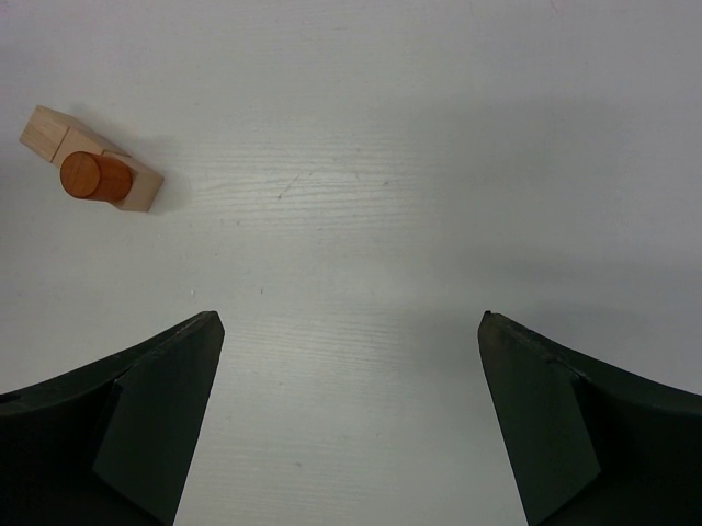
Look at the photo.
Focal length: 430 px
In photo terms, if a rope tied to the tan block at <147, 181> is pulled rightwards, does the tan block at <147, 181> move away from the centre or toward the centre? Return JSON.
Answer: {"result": "toward the centre"}
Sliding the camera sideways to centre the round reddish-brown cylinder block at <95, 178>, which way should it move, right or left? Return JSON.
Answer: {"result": "left"}
